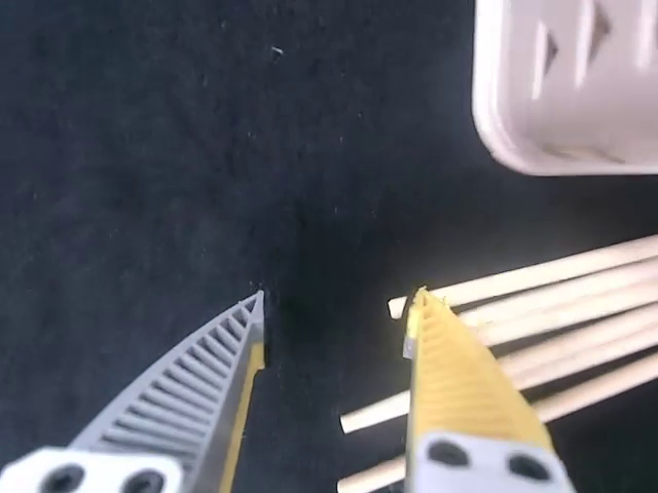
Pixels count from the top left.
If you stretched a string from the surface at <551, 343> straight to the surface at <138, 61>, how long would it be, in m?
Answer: approx. 0.139 meters
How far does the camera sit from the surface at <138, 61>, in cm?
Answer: approx. 12.5 centimeters
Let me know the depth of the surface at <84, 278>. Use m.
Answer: approx. 0.133 meters
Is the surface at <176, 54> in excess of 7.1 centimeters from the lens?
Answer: yes
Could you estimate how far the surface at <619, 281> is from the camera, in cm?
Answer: approx. 13.2 centimeters
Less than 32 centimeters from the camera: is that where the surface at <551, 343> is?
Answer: yes
